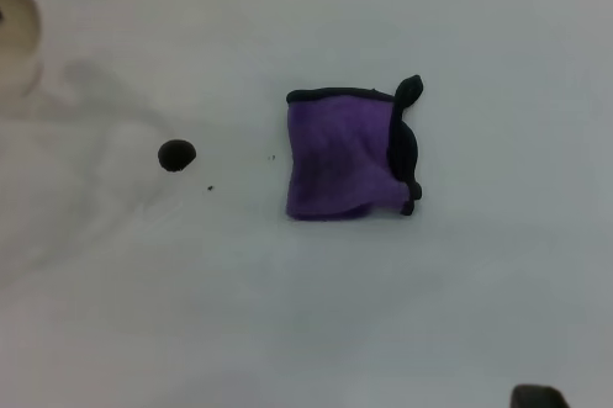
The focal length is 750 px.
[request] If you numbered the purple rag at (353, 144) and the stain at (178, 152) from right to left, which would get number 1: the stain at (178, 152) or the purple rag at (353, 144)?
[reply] the purple rag
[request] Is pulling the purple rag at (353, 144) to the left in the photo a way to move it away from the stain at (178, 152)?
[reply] no
